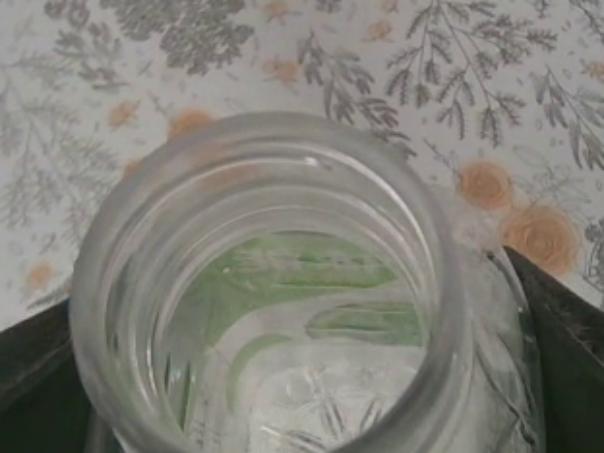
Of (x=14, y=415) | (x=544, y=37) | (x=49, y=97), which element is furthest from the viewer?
(x=49, y=97)

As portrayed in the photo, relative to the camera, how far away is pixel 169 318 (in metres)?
0.114

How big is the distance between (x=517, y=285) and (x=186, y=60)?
0.386 metres

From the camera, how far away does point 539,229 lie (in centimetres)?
40.1

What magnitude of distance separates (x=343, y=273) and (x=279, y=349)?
0.016 m

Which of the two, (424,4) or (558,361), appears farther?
(424,4)

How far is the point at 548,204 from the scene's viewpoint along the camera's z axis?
1.328 ft

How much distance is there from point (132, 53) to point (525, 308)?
0.416 meters

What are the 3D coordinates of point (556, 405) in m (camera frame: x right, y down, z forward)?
(0.034, 0.024, 0.102)

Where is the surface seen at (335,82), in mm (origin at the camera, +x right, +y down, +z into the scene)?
(21, -87, 454)

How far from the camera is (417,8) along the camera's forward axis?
1.510 feet

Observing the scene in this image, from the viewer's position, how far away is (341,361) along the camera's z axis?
117 mm

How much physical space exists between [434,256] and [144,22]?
0.439 metres

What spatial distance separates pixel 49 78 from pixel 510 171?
0.296 meters

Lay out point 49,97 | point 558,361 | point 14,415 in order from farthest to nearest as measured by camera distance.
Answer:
1. point 49,97
2. point 558,361
3. point 14,415

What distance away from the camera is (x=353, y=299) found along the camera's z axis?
0.377 feet

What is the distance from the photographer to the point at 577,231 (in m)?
0.397

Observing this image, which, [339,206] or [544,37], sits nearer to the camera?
[339,206]

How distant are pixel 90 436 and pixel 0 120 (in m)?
0.430

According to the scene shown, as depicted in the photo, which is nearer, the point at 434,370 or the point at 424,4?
the point at 434,370

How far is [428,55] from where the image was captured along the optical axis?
0.448 m

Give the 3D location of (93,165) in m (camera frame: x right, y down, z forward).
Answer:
(-0.125, -0.037, 0.464)

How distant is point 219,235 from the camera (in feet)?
0.361
